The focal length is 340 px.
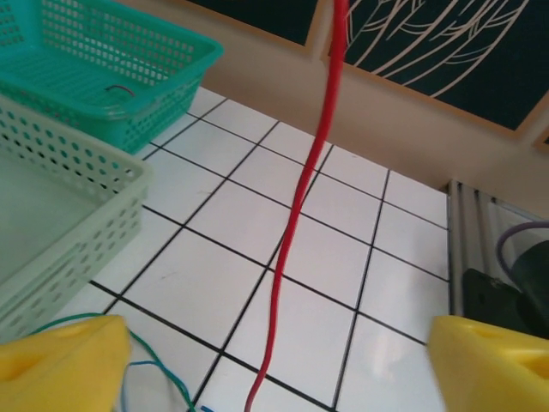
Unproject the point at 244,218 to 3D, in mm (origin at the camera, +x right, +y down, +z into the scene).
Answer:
(-32, 12, 394)

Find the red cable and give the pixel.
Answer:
[300,197]

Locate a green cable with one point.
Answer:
[153,354]

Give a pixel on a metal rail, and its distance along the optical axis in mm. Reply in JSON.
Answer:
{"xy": [459, 249], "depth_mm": 449}

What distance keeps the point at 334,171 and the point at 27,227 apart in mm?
384

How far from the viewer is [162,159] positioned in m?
0.433

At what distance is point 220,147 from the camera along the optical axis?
48.1cm

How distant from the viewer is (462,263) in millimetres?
430

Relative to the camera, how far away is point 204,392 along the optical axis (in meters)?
0.254

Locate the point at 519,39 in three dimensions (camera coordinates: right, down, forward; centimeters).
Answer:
(32.5, -22.3, 44.3)

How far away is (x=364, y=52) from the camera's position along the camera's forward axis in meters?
0.524

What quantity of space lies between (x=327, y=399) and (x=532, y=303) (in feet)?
0.605

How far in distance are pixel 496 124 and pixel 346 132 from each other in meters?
0.227

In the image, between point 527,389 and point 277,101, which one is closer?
point 527,389

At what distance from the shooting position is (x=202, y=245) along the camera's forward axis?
13.82 inches

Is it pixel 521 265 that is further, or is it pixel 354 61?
pixel 354 61

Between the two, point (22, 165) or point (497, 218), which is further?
point (497, 218)

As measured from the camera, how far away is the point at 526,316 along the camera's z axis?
302mm

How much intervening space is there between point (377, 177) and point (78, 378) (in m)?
0.504

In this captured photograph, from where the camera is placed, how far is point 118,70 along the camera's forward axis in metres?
0.529
